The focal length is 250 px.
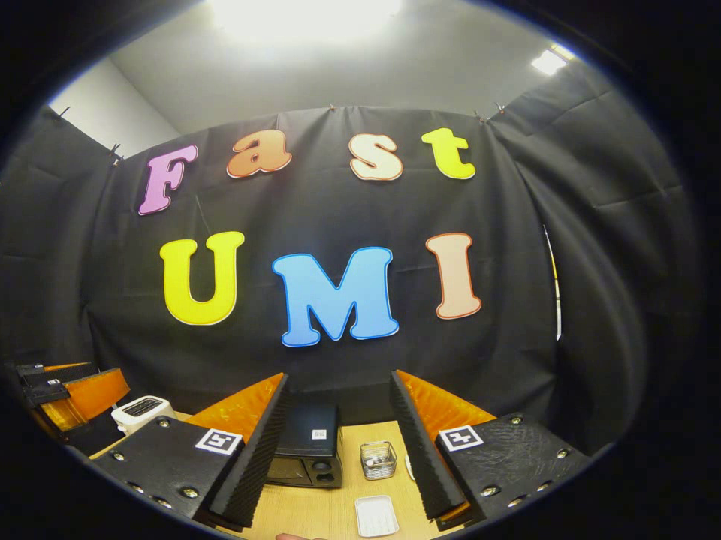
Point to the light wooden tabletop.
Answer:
[312, 510]

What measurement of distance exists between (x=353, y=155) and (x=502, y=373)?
41.90 inches

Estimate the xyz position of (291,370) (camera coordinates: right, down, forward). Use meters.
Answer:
(-0.200, 0.342, 0.642)

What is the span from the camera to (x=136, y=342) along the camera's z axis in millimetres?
528

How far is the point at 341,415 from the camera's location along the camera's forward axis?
63.0 centimetres

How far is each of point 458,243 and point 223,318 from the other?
822mm

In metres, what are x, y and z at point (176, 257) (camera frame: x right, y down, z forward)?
(-0.609, -0.052, 0.631)

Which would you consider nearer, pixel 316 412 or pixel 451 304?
pixel 316 412

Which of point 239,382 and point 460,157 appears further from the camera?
point 460,157

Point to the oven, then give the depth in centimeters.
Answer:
[308, 446], 33.4 centimeters

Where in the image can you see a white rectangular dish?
(376,515)

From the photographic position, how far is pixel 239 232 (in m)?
0.685

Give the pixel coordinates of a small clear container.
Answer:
[378,459]

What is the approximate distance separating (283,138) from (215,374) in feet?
3.281

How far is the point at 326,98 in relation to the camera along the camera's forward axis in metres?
0.972

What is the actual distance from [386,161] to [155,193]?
0.895 meters

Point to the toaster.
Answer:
[143, 411]

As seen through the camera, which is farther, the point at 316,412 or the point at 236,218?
the point at 236,218

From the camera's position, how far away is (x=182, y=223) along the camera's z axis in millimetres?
657

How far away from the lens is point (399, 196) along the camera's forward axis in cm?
78.9

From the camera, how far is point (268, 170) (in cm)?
73.6

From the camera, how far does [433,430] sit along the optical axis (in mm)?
77
